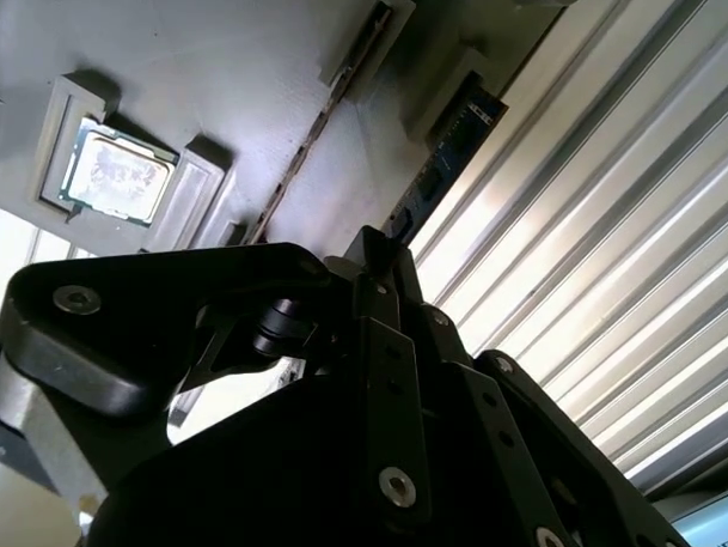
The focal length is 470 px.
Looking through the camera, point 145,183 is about 0.186 metres away.
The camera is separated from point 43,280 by 0.072 metres.
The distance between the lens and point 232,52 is 0.169 metres.
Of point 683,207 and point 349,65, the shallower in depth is point 349,65.
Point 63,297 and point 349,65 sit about 0.122 metres from each other.
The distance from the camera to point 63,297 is 0.071 metres.
